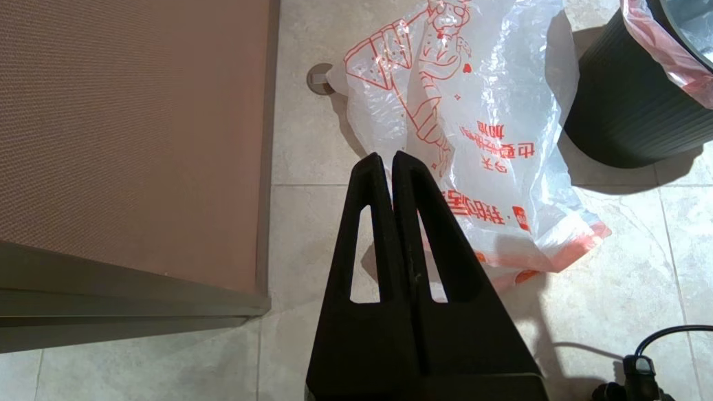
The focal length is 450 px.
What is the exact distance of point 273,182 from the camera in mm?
692

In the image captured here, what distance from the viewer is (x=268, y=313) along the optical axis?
63.7 centimetres

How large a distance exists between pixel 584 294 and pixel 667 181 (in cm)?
23.5

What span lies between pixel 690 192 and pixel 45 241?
2.759ft

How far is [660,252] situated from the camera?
2.256 feet

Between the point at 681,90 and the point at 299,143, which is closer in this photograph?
the point at 681,90

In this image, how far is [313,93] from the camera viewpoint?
2.439ft

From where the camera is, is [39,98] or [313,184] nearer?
[39,98]

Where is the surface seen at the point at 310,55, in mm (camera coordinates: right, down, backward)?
(-81, -251, -766)

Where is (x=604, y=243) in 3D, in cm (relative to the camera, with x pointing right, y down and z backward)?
(37.5, 6.4, -68.9)

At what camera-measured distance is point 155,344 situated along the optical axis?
635mm

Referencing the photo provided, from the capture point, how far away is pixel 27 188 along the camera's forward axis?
19.4 cm

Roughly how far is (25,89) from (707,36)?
755 mm

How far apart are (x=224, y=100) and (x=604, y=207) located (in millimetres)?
583

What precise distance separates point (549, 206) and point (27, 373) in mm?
755

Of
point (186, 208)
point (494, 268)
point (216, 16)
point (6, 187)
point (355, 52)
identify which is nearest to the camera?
point (6, 187)

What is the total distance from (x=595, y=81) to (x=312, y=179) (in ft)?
1.403

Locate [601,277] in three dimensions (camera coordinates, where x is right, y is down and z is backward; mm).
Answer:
(364, 114, -676)

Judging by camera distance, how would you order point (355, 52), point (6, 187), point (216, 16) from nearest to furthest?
point (6, 187) → point (216, 16) → point (355, 52)

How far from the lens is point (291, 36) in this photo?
0.776m

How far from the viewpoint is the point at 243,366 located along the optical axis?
0.627 meters

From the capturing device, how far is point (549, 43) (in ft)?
2.132

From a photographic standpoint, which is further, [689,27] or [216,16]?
[689,27]
